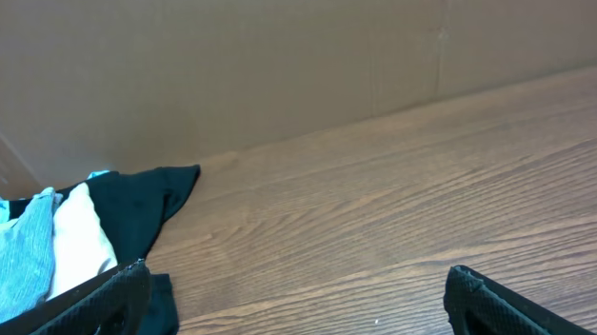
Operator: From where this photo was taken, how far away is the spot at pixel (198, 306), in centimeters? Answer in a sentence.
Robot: The distance from the camera to the spot at pixel (198, 306) is 30.0 centimeters.
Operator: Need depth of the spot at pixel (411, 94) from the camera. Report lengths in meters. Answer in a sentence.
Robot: Relative to the camera, the spot at pixel (411, 94) sits at a depth of 0.625 meters.
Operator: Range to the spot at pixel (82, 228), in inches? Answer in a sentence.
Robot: The range from the camera to the spot at pixel (82, 228) is 14.3 inches.
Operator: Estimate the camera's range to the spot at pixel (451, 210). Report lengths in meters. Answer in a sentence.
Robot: Seen from the camera, the spot at pixel (451, 210) lies at a depth of 0.352 meters.
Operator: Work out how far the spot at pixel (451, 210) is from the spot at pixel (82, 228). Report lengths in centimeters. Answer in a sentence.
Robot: Measured point to point, the spot at pixel (451, 210) and the spot at pixel (82, 228) are 43.2 centimeters apart.
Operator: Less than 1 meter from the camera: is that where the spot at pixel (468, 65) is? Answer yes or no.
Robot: Yes
